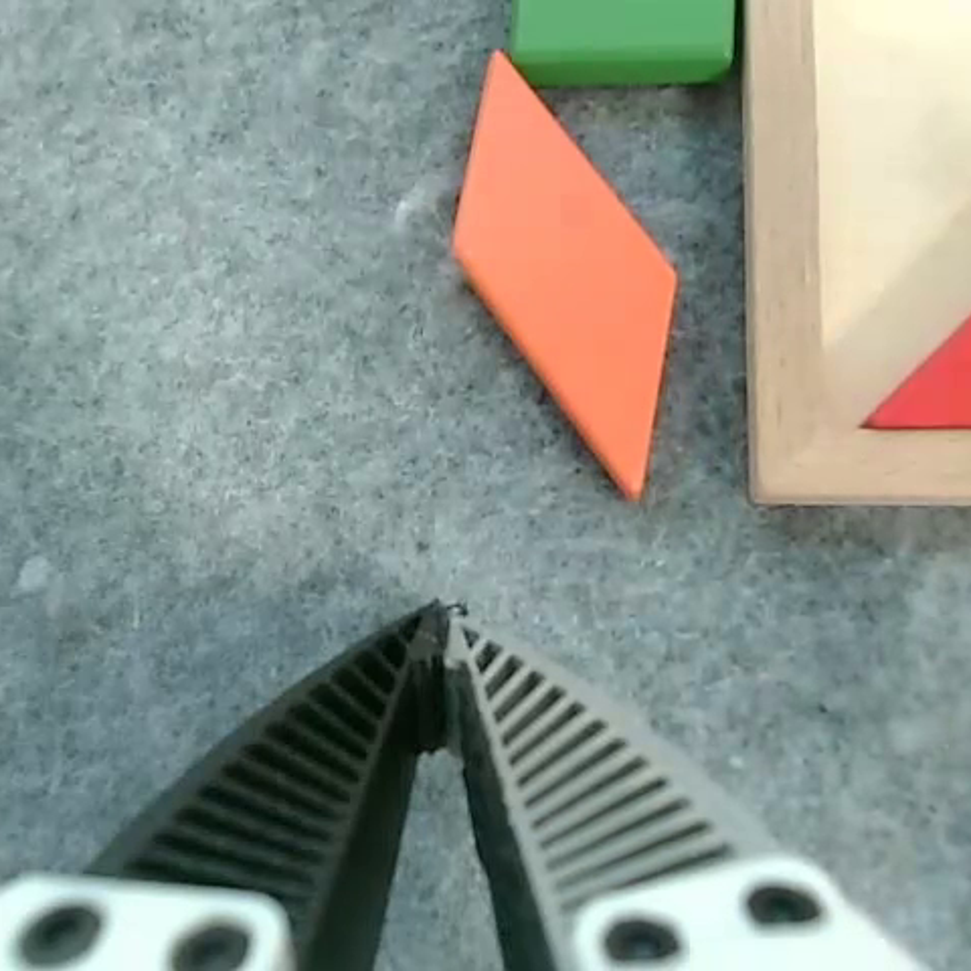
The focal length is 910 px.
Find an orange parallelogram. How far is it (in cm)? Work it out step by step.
Location: (569, 292)
Edges: (500, 323), (638, 223)
Apparent size = √((638 − 500)² + (323 − 223)²) = 170 px
Real size ≈ 2.5 cm
Depth = focal length × real size ÷ apparent size = 910 × 2.5 ÷ 170 = 13.4 cm
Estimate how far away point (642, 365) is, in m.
0.133
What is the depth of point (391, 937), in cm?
13.2
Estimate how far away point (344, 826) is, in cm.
8.8
